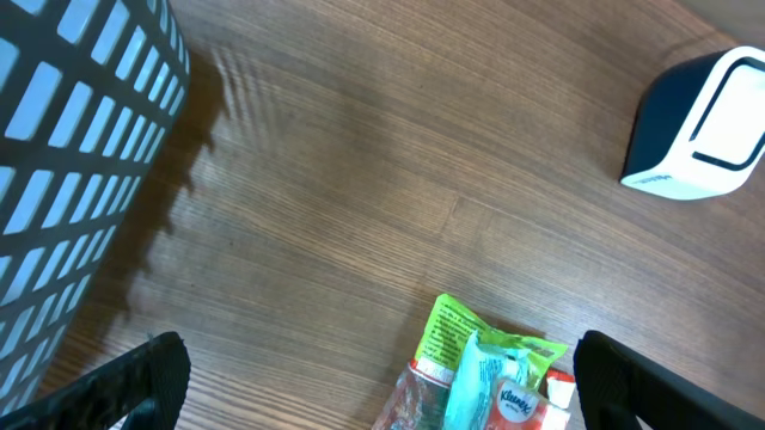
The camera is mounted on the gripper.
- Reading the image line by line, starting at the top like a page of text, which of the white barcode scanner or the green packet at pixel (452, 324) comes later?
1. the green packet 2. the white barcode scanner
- 1
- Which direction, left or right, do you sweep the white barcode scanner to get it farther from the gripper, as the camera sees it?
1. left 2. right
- 2
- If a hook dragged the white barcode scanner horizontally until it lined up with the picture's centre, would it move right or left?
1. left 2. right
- 1
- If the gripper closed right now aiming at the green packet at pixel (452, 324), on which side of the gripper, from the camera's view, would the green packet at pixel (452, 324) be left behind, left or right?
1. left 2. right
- 2
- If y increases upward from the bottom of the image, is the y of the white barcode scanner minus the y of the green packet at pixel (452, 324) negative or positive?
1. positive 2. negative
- 1
